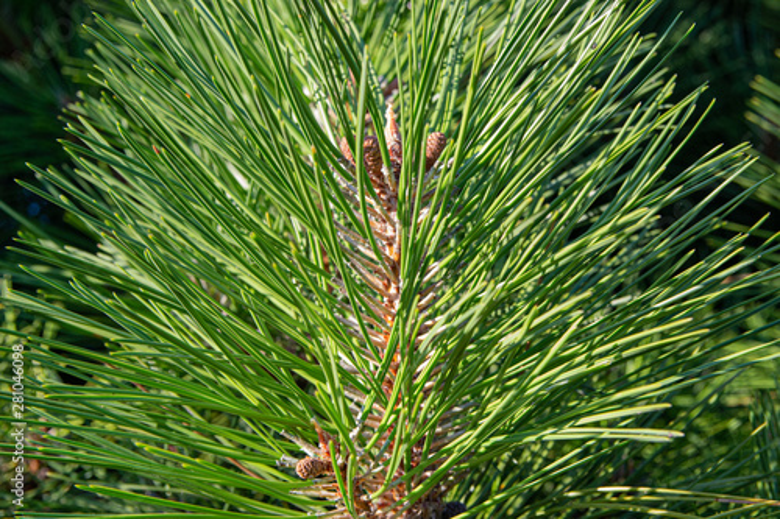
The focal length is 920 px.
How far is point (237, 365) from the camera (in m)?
0.301
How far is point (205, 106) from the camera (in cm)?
31.5
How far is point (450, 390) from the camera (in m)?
0.323
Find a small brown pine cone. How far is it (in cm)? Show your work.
Position in the image: (393, 136)
Edges: (389, 106), (398, 161)
Size in pixels = √((398 - 389)² + (161 - 106)²) = 56 px
Physical size ≈ 2.1 cm
Depth = focal length · physical size / size in pixels = 920 · 2.1 / 56 = 34.5 cm
